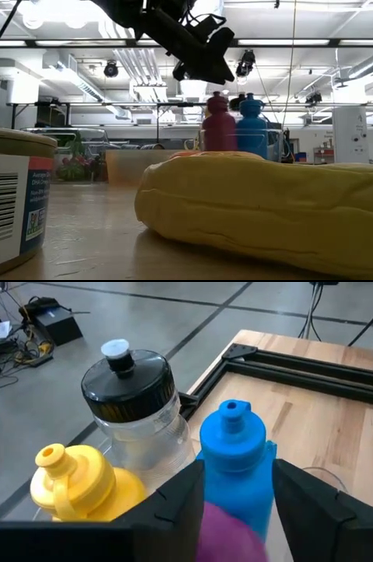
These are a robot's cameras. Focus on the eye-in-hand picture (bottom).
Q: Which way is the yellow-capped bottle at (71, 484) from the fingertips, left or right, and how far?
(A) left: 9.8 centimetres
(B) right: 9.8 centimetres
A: A
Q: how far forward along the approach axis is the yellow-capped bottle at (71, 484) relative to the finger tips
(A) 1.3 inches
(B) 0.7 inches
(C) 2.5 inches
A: A
